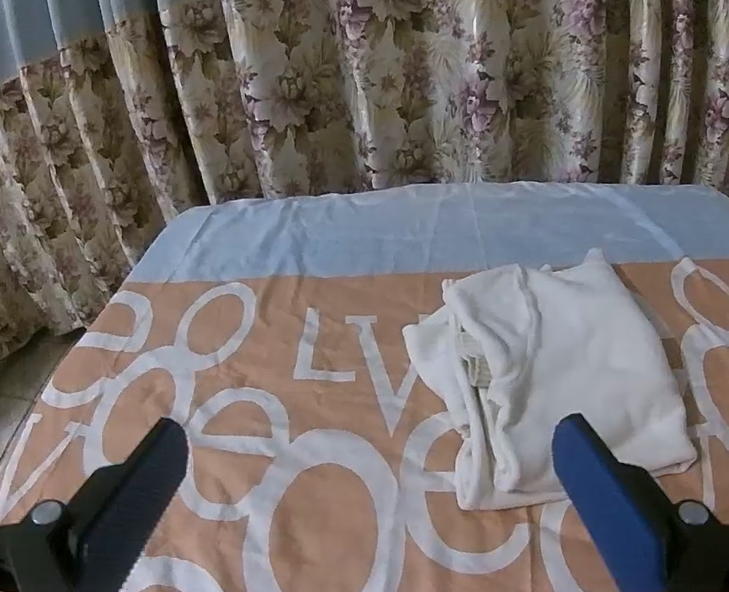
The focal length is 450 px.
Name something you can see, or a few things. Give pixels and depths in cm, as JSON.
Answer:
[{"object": "white garment", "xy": [555, 376], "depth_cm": 33.2}]

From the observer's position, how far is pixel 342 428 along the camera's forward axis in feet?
1.240

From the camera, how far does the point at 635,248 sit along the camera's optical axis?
526 millimetres

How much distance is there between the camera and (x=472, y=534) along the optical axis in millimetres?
282

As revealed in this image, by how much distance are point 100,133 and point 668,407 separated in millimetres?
1133

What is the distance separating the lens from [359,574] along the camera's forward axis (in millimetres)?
268

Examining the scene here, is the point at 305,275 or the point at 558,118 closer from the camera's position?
the point at 305,275

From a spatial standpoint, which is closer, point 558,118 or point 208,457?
point 208,457

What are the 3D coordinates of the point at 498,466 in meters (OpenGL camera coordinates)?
(0.093, -0.119, -0.288)

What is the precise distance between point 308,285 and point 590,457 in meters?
0.482

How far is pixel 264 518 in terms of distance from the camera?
12.19 inches

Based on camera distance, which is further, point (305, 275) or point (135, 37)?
point (135, 37)

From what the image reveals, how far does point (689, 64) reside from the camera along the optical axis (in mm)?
615

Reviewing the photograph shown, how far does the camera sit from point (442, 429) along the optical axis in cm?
36.3

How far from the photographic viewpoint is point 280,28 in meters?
0.743

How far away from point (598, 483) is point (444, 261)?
48.2 centimetres

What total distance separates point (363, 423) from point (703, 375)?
0.341 metres

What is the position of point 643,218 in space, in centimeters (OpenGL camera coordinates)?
(41.5, 11.4, -56.8)
